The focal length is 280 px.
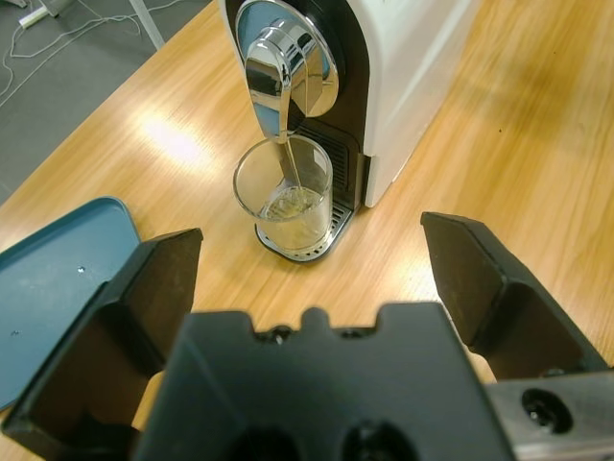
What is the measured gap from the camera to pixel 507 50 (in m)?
0.368

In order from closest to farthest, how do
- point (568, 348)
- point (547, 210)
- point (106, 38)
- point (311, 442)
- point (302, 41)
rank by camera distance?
point (311, 442)
point (568, 348)
point (302, 41)
point (547, 210)
point (106, 38)

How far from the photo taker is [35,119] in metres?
1.531

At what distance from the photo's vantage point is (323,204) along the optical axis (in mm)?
216

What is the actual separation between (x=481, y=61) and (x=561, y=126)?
0.130 metres

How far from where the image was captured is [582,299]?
0.255 m

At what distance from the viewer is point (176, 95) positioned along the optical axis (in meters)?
0.398

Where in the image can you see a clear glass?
(285, 197)

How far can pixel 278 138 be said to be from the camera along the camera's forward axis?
174mm

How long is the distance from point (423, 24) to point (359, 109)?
5.6 centimetres

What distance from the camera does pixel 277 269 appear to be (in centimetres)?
29.3

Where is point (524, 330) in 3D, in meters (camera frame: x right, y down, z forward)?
(0.054, 0.021, 0.072)

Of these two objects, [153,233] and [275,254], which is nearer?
[275,254]

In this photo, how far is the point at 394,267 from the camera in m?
0.282

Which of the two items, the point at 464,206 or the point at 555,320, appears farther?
the point at 464,206

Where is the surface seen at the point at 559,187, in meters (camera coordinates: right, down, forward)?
(0.258, -0.064, 0.294)

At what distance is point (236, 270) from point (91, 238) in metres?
0.180

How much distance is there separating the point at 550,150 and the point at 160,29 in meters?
2.222
